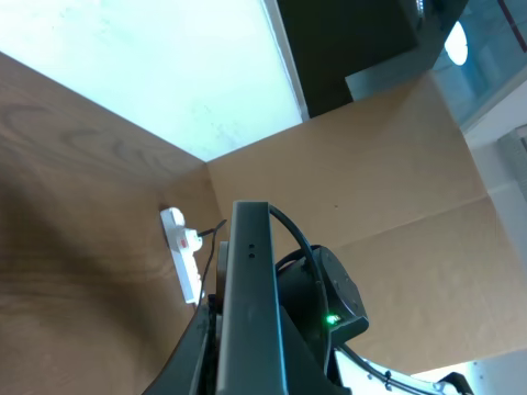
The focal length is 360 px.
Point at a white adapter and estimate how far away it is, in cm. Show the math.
Position in the image: (182, 237)
Edges: (175, 207), (199, 292)
Span in the image = √((199 − 175)² + (292 − 207)²) = 88 px
Real span ≈ 19.0 cm
Depth = focal length × real span ÷ span in the image = 360 × 19.0 ÷ 88 = 77.7 cm
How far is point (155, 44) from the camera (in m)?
0.58
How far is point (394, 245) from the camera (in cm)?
102.1
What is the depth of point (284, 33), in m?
0.70
